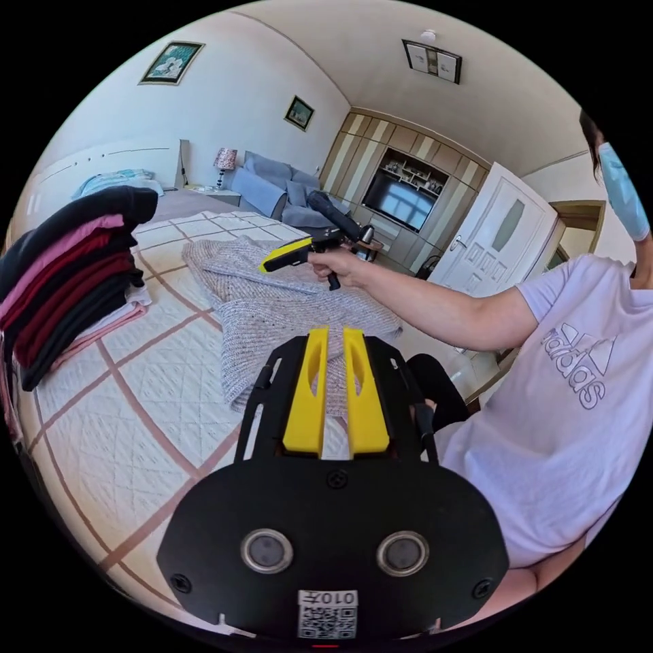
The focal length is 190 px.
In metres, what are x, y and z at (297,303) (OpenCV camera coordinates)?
(-0.069, -0.066, 0.417)

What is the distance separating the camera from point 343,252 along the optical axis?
0.36 m

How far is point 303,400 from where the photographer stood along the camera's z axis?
0.08 meters

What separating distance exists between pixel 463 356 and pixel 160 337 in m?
2.83

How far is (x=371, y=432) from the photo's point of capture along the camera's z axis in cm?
6.5

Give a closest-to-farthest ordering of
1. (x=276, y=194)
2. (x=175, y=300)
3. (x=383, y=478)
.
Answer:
1. (x=383, y=478)
2. (x=175, y=300)
3. (x=276, y=194)

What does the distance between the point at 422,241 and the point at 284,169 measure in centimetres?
277.6

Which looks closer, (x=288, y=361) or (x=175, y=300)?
(x=288, y=361)

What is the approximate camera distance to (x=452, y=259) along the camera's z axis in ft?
5.88

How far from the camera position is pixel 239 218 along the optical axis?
86.4 centimetres

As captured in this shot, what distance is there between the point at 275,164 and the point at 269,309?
2.92 metres

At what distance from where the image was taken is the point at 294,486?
45mm

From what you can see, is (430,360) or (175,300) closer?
(175,300)

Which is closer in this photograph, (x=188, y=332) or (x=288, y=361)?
(x=288, y=361)

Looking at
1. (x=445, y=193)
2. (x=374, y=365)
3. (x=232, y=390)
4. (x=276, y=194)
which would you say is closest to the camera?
(x=374, y=365)

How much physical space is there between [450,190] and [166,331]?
4344 millimetres

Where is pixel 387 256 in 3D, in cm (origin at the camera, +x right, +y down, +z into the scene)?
(120.9, -157.5, 364.8)

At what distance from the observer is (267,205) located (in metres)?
1.73

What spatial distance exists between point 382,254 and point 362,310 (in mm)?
3635

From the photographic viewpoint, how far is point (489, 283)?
166.0 centimetres

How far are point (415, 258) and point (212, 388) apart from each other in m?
4.03

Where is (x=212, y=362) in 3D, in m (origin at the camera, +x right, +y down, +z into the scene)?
(-0.177, 0.044, 0.260)

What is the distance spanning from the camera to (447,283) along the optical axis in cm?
194.7
